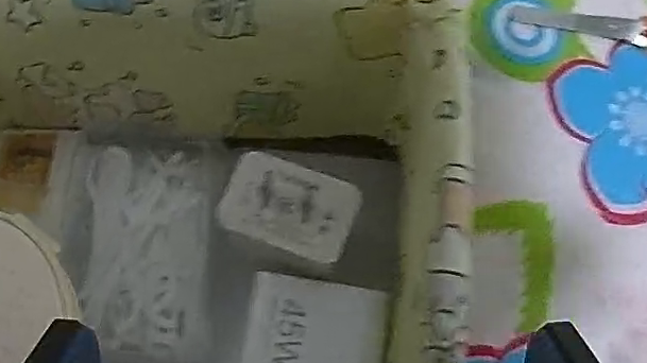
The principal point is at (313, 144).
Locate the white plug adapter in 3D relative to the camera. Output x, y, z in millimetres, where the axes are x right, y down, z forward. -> -7, 14, 198
